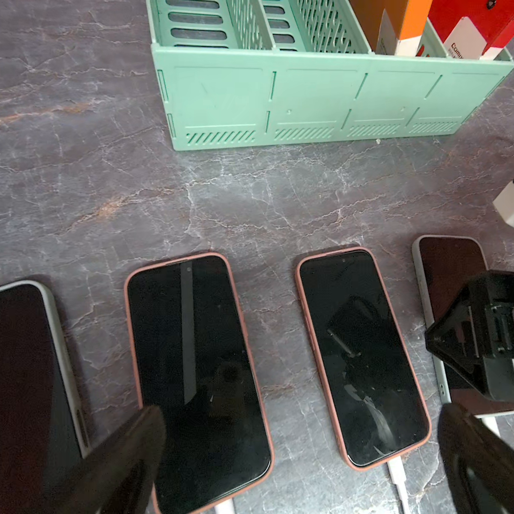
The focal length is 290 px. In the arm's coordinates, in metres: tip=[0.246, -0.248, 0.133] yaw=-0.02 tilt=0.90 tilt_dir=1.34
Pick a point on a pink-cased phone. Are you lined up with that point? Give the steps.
Pink-cased phone: pixel (310, 329)
Where the gripper would land, going straight down: (259, 402)
Offset right in the image ≈ 0.037 m
Offset up in the image ≈ 0.047 m
Image right, in the arm's axes = (cos(yaw), sin(yaw)) = (cos(-0.02), sin(-0.02)) = (1.000, -0.020)
Image up, in the arm's axes = (-sin(yaw), cos(yaw)) = (0.020, 1.000)
Move = offset right × image right + offset up × image up = 0.037 × (1.000, -0.020) + 0.047 × (0.020, 1.000) = (0.038, 0.046) m
New position = tip + move = (0.246, -0.248) + (0.038, 0.046) = (0.284, -0.202) m
Length of the move = √(0.038² + 0.046²) = 0.060 m
Lined up (within 0.02 m)? 0.060 ≥ 0.02, so no
